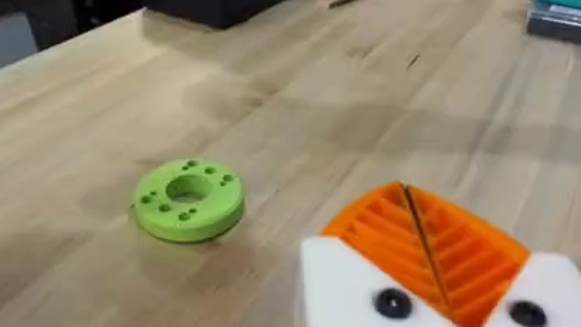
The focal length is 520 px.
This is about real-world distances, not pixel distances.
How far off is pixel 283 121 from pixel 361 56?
196 mm

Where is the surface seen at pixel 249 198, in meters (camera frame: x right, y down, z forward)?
(-0.036, 0.030, 0.444)

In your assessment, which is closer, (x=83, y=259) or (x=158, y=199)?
(x=83, y=259)

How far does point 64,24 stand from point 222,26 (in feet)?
4.603

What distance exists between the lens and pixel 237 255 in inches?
15.37

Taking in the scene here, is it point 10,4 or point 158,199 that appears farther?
point 10,4

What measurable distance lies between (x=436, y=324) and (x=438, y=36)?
0.694m

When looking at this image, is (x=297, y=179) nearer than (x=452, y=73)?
Yes

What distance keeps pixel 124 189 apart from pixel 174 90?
0.596ft

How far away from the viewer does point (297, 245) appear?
0.401m

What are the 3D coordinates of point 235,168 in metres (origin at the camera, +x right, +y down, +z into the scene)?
(-0.052, 0.005, 0.479)

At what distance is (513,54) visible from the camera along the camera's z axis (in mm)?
702

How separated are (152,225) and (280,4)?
0.536m

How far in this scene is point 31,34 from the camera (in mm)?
1519

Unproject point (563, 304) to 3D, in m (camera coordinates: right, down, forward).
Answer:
(0.062, 0.032, 0.117)

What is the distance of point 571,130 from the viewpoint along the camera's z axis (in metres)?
0.553

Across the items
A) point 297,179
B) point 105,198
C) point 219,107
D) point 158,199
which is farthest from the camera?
point 219,107

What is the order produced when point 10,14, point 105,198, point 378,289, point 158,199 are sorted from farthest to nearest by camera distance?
point 10,14
point 105,198
point 158,199
point 378,289

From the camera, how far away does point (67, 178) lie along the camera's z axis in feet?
1.504

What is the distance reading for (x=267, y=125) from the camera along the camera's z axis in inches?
21.30

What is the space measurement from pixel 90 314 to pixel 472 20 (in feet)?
2.273

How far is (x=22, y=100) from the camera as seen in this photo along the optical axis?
1.853 feet

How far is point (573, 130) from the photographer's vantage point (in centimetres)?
55.3
